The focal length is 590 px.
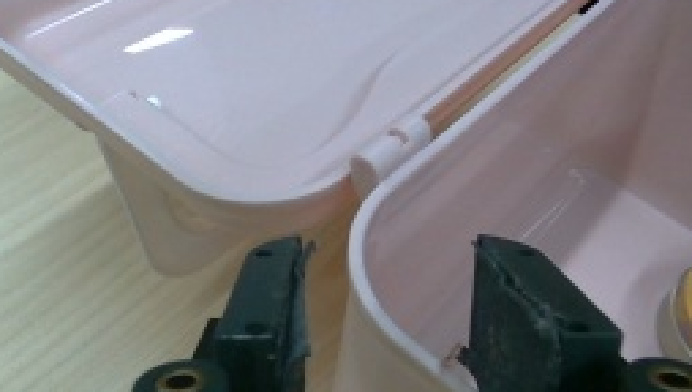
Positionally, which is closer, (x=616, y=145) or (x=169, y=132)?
(x=169, y=132)

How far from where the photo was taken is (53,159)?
285 mm

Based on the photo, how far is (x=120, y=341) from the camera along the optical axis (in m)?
0.231

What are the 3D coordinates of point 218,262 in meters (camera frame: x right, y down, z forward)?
(-0.056, 0.030, 0.259)

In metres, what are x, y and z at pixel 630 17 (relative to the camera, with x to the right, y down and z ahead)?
(0.102, -0.064, 0.217)

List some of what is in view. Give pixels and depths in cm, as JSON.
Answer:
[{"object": "open pink plastic box", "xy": [407, 208], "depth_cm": 14.8}]

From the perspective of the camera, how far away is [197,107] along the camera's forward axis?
0.188 meters

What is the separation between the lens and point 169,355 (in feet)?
0.752

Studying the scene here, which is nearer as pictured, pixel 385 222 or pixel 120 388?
pixel 385 222

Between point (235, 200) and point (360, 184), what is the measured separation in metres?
0.029

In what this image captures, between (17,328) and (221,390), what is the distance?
0.204 meters

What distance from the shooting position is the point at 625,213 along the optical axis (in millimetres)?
295

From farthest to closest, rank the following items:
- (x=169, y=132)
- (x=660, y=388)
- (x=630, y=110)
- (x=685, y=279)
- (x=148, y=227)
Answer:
(x=630, y=110) > (x=685, y=279) > (x=148, y=227) > (x=169, y=132) > (x=660, y=388)

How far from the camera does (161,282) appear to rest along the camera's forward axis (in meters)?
0.251

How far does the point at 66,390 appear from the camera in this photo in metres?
0.216

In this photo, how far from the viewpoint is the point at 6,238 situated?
10.05 inches

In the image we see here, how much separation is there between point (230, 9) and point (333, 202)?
120 mm

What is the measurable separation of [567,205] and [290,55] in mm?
163
